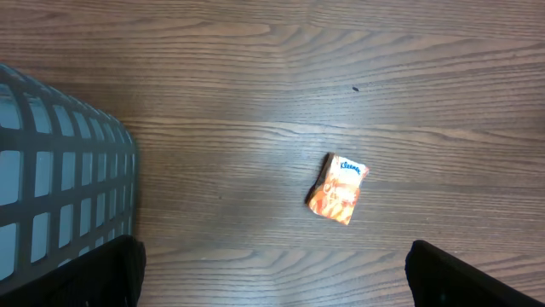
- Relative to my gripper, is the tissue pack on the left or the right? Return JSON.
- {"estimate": "right"}
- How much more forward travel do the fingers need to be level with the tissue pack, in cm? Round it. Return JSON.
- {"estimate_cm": 20}
